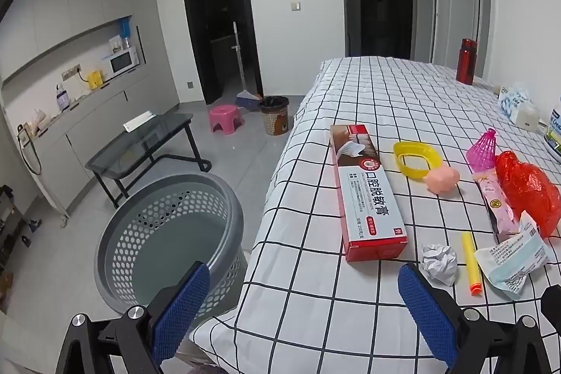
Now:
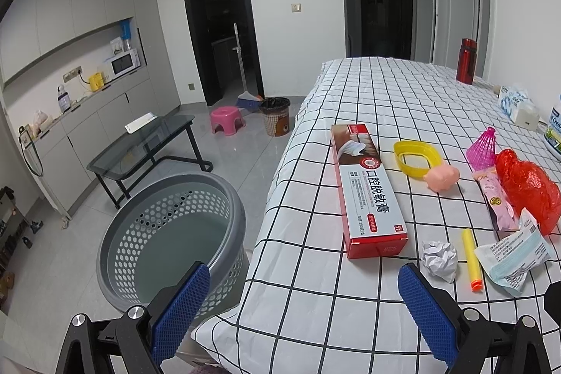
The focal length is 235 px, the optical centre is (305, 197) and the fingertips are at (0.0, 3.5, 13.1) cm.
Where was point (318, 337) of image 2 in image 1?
[316, 341]
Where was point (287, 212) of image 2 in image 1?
[286, 214]
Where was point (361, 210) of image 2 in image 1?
[360, 212]
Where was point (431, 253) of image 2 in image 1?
[430, 256]
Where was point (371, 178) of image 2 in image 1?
[371, 180]
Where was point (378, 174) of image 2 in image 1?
[378, 175]
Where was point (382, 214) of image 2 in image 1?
[381, 217]
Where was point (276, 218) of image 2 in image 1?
[274, 220]
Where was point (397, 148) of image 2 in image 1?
[396, 149]
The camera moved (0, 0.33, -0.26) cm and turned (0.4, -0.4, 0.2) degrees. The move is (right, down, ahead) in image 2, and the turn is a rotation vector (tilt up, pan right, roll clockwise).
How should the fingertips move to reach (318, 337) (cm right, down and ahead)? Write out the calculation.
Same point in image 1: (316, 341)
Lens distortion: too large to triangulate
Depth by eye ≈ 16.3 cm
Right of the camera ≈ 1.0 cm
Down from the camera ≈ 11.1 cm
Offset = (right, down, depth) − fingertips = (1.0, 11.1, 16.3) − (0.0, 3.5, 13.1) = (1.0, 7.6, 3.2) cm
Between the fingers? no
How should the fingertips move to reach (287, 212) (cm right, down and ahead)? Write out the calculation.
Same point in image 1: (286, 214)
Lens distortion: small
Without the rotation = (286, 214) rotated by (-0.4, 0.4, -0.2) degrees = (288, 216)
Disparity in y = 216 − 212 = 4 px, too small to triangulate
Depth by eye ≈ 26.1 cm
Right of the camera = (x − centre x) × depth / focal length = (287 − 305) × 26.1 / 235 = -2.0 cm
Down from the camera = (y − centre y) × depth / focal length = (212 − 197) × 26.1 / 235 = 1.7 cm
Offset = (right, down, depth) − fingertips = (-2.0, 1.7, 26.1) − (0.0, 3.5, 13.1) = (-2.0, -1.8, 13.0) cm
Between the fingers? no
